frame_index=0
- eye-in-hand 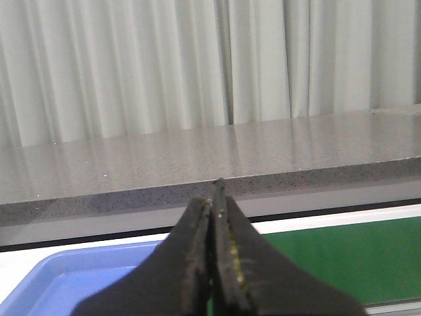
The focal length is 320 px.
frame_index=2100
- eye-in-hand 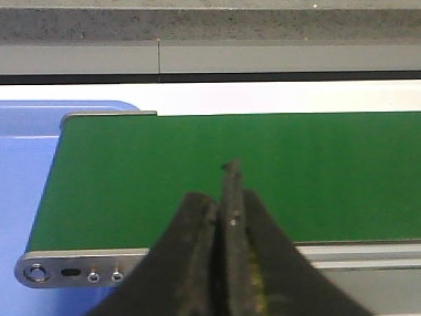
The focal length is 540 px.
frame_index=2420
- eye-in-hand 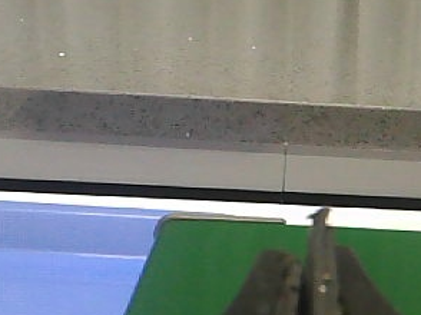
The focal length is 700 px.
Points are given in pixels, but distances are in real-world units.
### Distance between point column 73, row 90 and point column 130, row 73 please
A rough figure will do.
69 mm

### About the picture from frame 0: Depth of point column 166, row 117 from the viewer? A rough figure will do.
1238 mm

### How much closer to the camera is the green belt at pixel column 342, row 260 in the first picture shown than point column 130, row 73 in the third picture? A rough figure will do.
279 mm

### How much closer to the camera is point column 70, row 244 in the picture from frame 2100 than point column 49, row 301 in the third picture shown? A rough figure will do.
134 mm

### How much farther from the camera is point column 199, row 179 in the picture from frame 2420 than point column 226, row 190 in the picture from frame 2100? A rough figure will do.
510 mm

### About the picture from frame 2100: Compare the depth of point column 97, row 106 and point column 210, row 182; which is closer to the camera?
Point column 210, row 182

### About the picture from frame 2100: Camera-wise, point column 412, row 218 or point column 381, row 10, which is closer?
Point column 412, row 218

